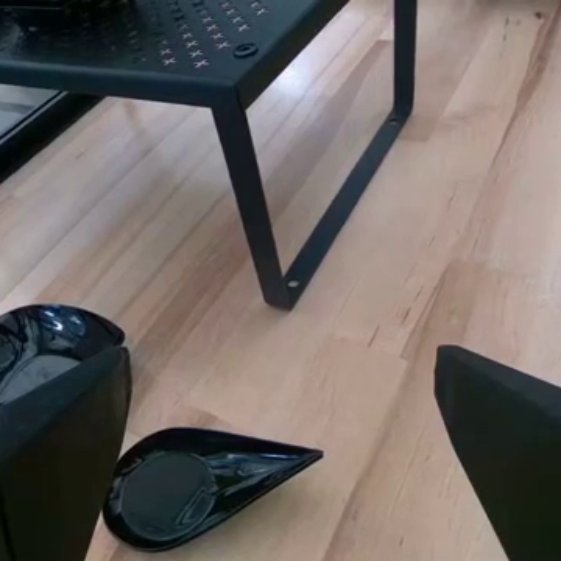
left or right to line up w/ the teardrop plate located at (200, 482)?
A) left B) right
A) left

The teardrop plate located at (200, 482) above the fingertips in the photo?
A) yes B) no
B) no

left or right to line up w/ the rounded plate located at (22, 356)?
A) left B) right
A) left

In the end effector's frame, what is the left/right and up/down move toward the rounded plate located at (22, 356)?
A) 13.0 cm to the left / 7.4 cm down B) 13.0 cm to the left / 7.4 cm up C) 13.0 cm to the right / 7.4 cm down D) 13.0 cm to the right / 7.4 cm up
A) 13.0 cm to the left / 7.4 cm down

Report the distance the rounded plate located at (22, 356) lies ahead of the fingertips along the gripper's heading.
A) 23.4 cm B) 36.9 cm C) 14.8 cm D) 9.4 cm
C) 14.8 cm

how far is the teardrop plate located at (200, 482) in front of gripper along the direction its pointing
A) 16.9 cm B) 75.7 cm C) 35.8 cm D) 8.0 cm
D) 8.0 cm

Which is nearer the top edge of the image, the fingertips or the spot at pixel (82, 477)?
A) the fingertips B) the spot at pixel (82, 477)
A) the fingertips

